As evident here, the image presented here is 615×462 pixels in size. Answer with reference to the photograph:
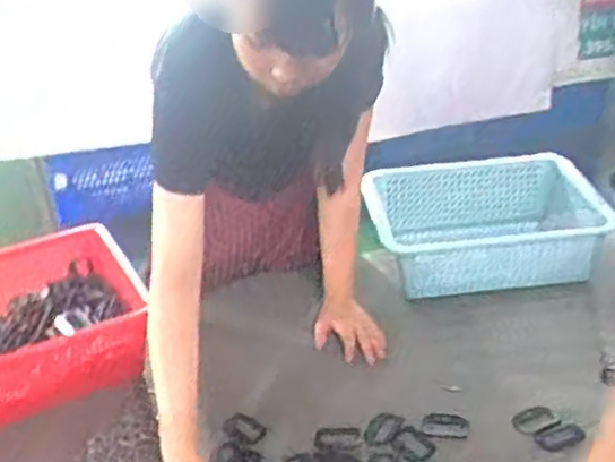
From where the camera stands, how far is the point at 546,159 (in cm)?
141.9

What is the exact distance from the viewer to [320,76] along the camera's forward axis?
0.920m

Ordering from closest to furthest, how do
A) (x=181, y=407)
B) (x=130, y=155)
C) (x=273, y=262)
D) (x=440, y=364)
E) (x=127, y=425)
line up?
(x=181, y=407) < (x=127, y=425) < (x=440, y=364) < (x=273, y=262) < (x=130, y=155)

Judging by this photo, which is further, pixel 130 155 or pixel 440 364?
pixel 130 155

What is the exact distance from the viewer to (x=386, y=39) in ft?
3.500

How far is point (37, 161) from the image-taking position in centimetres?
277.9

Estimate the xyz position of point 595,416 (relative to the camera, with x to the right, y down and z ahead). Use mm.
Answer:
(376, 241, 1058)

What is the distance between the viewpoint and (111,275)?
1.353 m

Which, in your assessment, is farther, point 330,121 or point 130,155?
point 130,155

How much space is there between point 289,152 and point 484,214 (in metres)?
0.382

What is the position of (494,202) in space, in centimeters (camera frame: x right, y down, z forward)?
(34.5, -5.3, 149.4)

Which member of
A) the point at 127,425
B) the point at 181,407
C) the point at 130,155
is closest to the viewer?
the point at 181,407

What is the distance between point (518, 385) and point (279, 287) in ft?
1.537

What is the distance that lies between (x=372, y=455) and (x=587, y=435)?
273mm

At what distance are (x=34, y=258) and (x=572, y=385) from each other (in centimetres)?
86.1

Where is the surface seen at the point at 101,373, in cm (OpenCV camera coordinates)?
(-29.0, 20.0, 114.6)

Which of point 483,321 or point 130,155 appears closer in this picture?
point 483,321

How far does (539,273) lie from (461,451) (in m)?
0.380

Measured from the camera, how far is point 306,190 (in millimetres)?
1345

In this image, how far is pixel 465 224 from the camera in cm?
151.8

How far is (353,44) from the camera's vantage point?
109.9 cm

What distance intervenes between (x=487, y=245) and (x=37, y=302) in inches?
28.02

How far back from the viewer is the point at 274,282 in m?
1.423
